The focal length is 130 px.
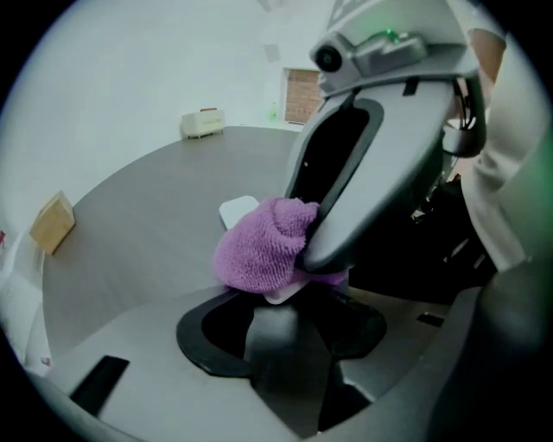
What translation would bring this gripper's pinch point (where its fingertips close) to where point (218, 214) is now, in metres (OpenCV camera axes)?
(-0.089, -0.059, 0.055)

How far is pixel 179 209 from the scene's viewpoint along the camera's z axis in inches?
6.60

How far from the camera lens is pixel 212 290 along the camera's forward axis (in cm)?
9.9

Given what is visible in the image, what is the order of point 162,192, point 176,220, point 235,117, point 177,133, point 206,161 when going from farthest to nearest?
point 235,117
point 177,133
point 206,161
point 162,192
point 176,220

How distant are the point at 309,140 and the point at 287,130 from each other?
83.4cm

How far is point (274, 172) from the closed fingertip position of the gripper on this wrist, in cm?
21.9

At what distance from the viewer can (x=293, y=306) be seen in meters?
0.097

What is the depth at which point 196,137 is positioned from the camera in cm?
54.6

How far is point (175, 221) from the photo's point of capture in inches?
5.92

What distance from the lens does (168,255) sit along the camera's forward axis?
0.115 m

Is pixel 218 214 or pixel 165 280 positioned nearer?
pixel 165 280

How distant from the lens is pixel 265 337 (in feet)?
0.254

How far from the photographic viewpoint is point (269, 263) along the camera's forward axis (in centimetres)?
6.0

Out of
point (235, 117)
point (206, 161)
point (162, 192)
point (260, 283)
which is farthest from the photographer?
point (235, 117)

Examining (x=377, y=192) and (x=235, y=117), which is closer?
(x=377, y=192)

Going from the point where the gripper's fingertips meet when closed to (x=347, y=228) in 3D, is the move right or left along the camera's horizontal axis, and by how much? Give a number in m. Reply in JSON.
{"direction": "right", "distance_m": 0.019}

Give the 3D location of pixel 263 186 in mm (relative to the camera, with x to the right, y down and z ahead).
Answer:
(-26, -56, 221)

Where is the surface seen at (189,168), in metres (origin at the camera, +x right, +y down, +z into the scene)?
(-0.218, -0.123, 0.270)

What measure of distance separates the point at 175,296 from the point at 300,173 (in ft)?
0.497

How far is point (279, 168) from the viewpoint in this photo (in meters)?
0.281

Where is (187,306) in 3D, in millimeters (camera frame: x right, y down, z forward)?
(-78, 75, 85)

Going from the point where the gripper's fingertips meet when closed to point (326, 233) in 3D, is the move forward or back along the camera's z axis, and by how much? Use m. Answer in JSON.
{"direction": "back", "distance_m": 0.053}

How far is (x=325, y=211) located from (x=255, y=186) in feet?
0.594

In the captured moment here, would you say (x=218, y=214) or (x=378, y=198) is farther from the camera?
(x=218, y=214)

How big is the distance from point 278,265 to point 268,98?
70.83 inches

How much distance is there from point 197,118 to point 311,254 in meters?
0.758

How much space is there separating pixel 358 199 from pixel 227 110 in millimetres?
1184
